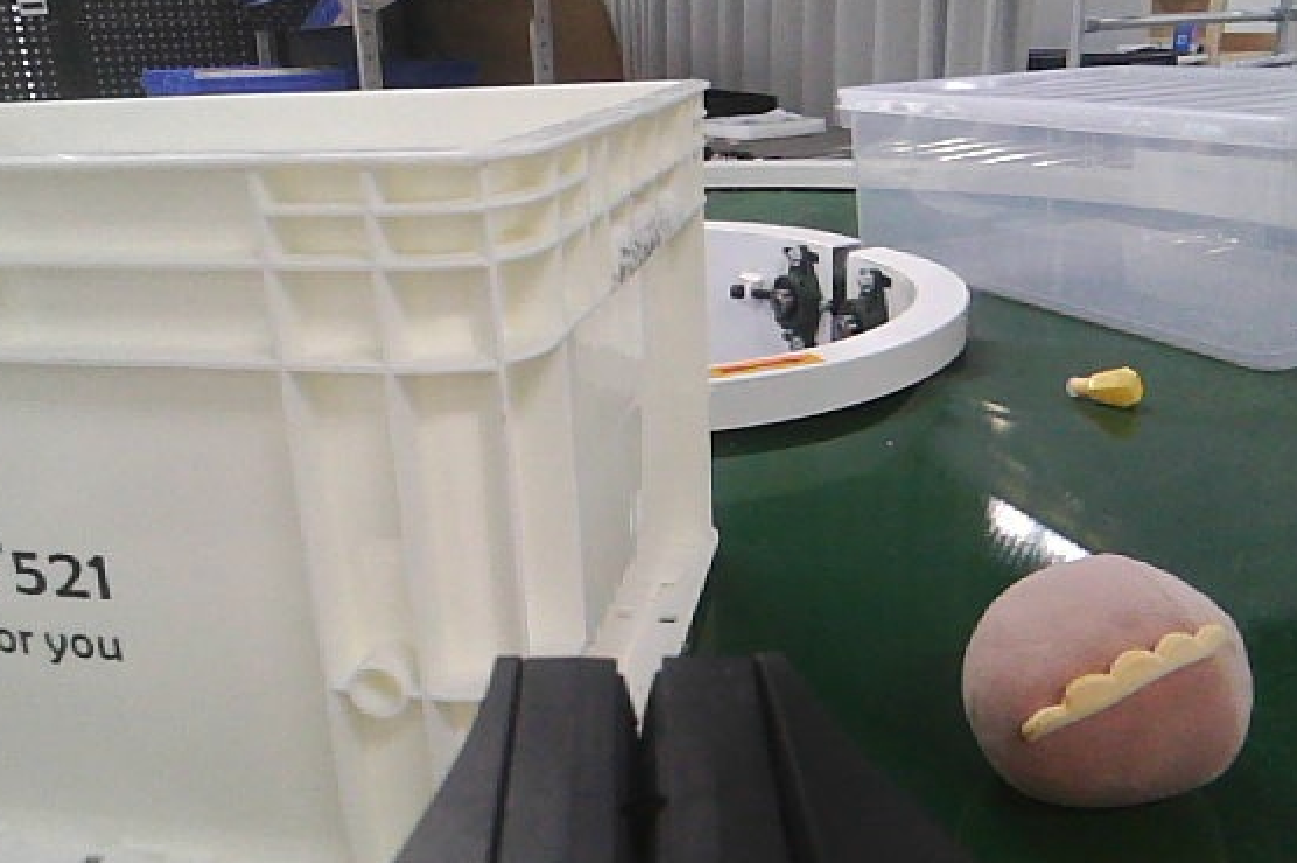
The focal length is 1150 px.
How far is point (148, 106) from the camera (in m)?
0.56
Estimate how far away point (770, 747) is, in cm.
10.0
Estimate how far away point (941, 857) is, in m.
0.09
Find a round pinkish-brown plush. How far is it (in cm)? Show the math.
Pixel: (1064, 621)
Edges: (1077, 559), (1134, 802)
Size in pixels = sqrt((1134 - 1077)^2 + (802 - 559)^2) = 250 px
True size: about 7.5 cm
Distance from the camera = focal length * true size / size in pixels = 1150 * 7.5 / 250 = 34.5 cm
